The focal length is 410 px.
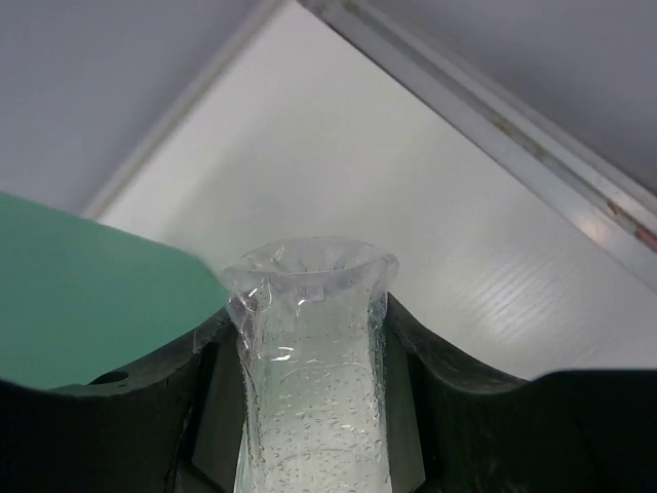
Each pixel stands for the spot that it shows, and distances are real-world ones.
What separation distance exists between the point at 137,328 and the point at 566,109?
31.3 cm

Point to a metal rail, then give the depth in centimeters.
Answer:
[493, 113], 29.8 centimeters

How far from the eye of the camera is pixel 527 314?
10.10 inches

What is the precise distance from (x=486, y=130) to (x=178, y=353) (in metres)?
0.271

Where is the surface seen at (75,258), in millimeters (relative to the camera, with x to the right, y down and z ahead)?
(-137, 5, 216)

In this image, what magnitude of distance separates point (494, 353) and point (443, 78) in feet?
0.695

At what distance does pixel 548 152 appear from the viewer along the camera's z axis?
0.276 metres

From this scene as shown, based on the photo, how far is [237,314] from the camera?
0.121 metres

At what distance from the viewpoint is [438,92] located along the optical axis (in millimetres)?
312

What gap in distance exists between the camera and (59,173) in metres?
0.443

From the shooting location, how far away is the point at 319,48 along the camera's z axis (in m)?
0.359

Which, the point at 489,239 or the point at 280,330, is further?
the point at 489,239

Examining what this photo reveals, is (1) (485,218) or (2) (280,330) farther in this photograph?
(1) (485,218)

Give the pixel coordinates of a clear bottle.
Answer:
(308, 380)

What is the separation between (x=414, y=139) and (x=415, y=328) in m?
0.230

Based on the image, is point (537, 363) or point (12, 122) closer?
point (537, 363)

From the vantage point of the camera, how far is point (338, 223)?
0.321 metres

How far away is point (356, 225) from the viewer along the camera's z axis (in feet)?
1.032

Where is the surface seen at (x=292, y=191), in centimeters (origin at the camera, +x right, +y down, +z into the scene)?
(-3.3, -4.9, 34.4)
